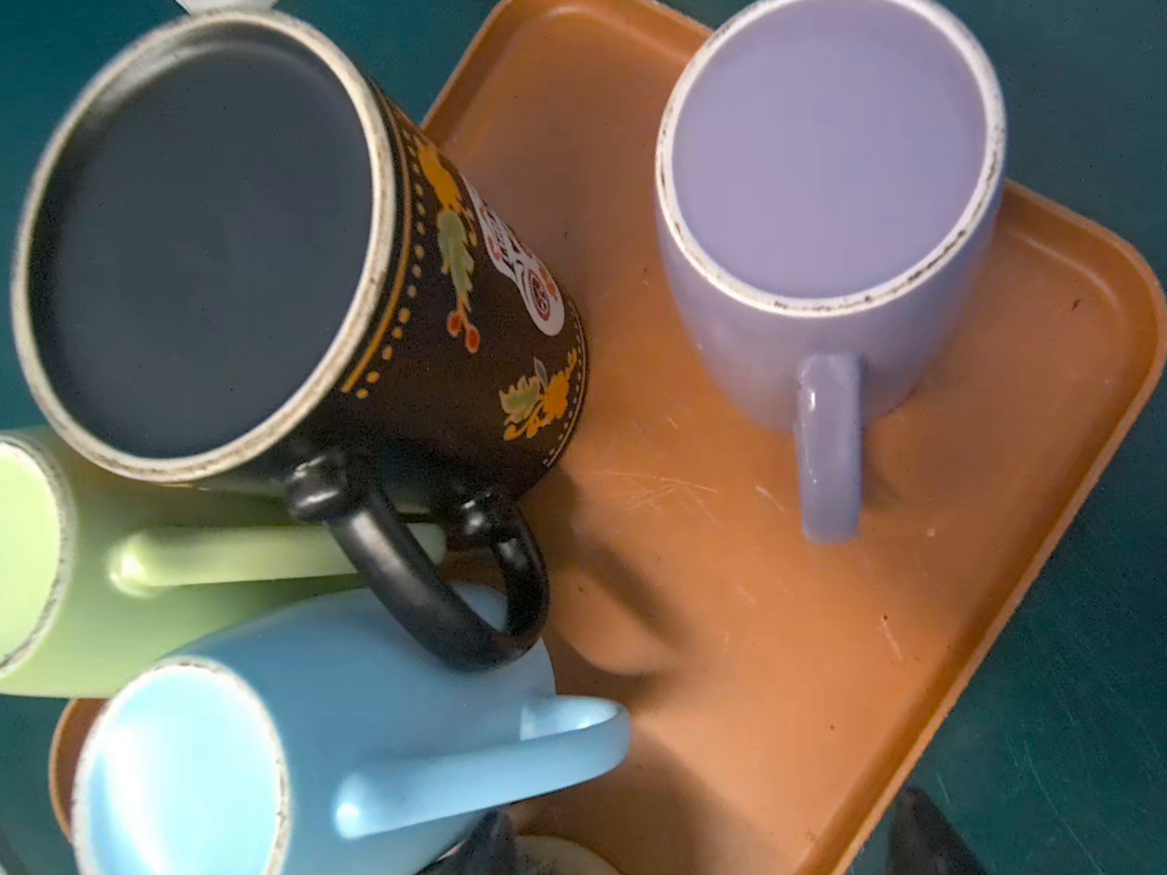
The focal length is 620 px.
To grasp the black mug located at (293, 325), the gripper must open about 8.5cm.
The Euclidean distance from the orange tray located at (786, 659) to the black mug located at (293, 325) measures 16.7cm.
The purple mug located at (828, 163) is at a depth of 13.3cm.
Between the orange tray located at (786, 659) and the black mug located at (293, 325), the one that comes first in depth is the black mug.
